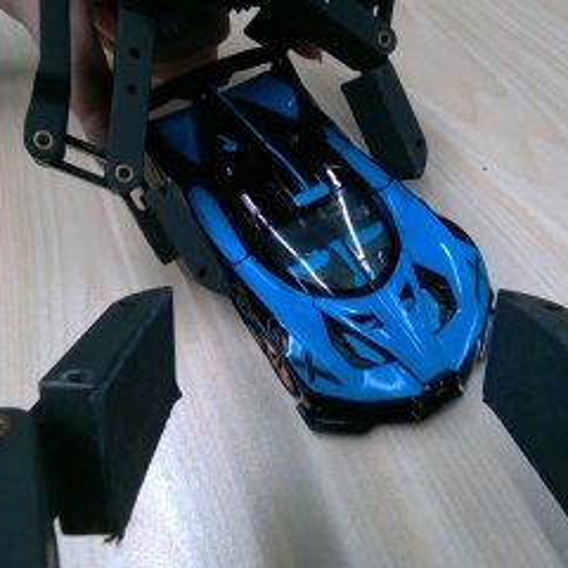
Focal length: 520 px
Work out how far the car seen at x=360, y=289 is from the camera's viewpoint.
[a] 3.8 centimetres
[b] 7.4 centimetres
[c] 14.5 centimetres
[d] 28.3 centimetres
[c]
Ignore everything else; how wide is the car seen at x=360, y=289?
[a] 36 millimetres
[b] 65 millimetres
[b]
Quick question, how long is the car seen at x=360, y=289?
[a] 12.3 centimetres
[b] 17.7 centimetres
[a]
